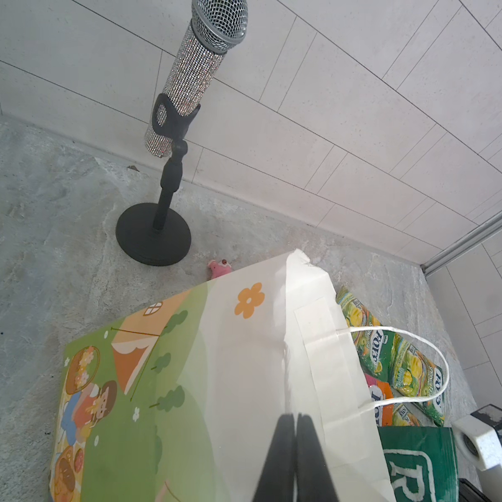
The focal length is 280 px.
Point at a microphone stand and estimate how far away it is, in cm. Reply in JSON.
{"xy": [153, 234], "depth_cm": 45.6}
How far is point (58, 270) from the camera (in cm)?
37.5
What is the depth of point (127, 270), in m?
0.42
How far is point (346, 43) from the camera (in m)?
0.44
